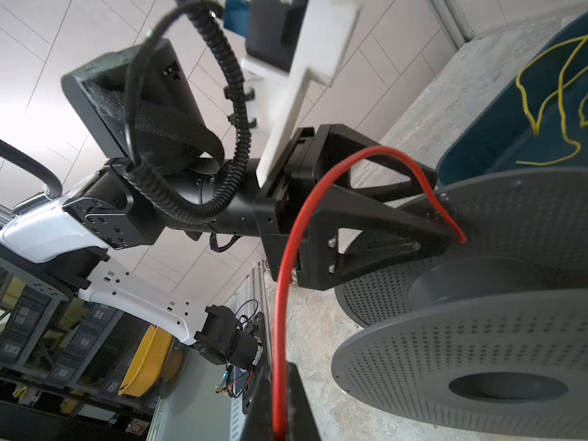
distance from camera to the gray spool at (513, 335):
10.6 centimeters
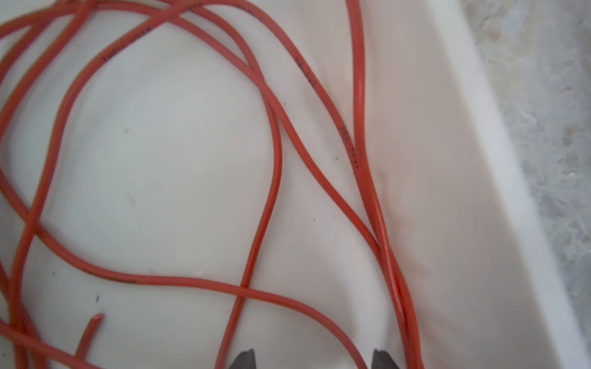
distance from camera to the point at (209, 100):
11.6 centimeters
